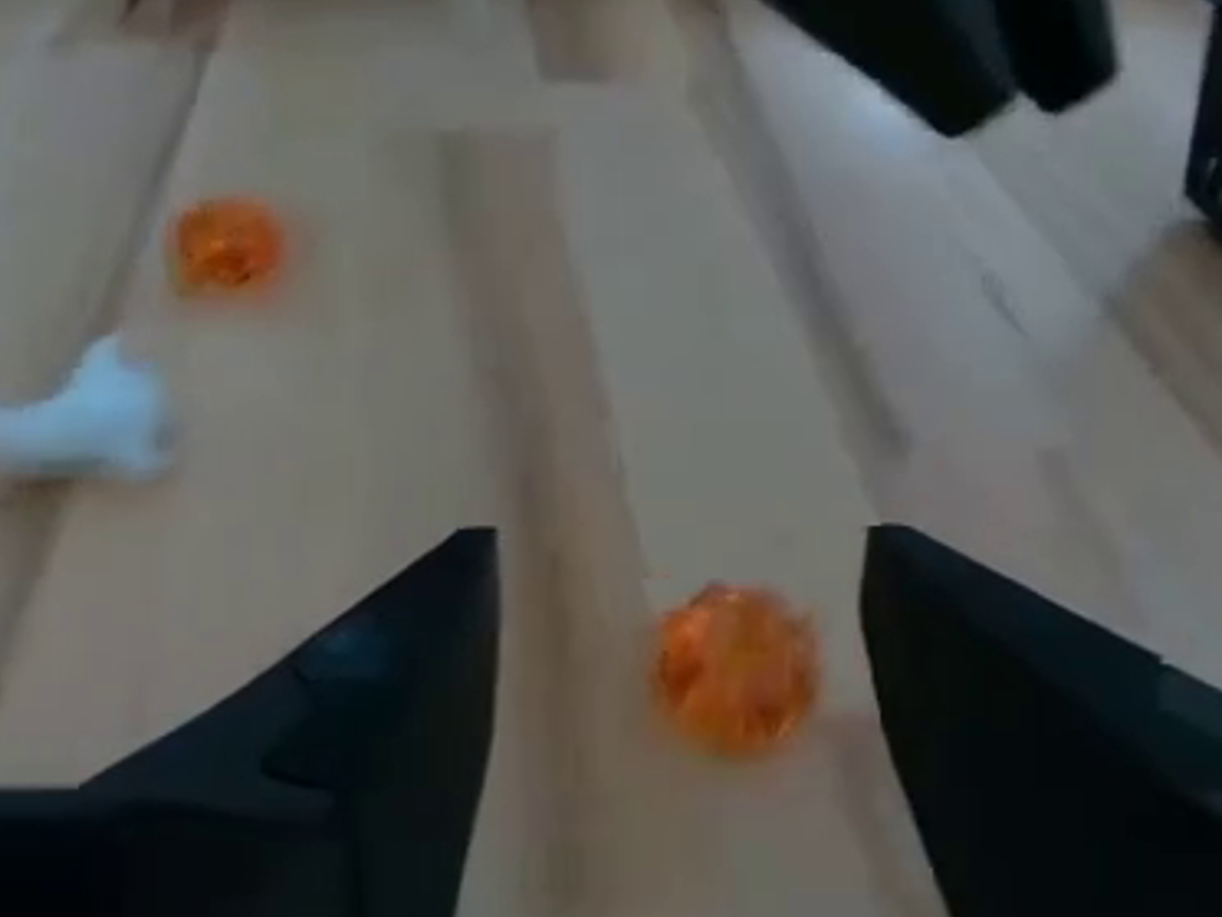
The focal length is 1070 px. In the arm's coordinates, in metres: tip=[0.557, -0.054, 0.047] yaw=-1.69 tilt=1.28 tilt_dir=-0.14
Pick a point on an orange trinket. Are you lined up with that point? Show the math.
Orange trinket: at (734, 665)
Where the gripper would land if it went straight down: (632, 826)
Gap right in the picture ≈ 0.015 m
Gap up in the picture ≈ 0.021 m
Picture right, in the arm's axes = (cos(yaw), sin(yaw)) = (cos(-1.69), sin(-1.69)) = (-0.119, -0.993)
Picture up, in the arm's axes = (-sin(yaw), cos(yaw)) = (0.993, -0.119)
Move = gap right * picture right + gap up * picture up = 0.015 * (-0.119, -0.993) + 0.021 * (0.993, -0.119) = (0.019, -0.017) m
Target = tip + move = (0.557, -0.054) + (0.019, -0.017) = (0.576, -0.071) m
Distance to move = sqrt(0.019^2 + (-0.017)^2) = 0.025 m
Lined up (within 0.02 m)? 0.025 >= 0.02, so no
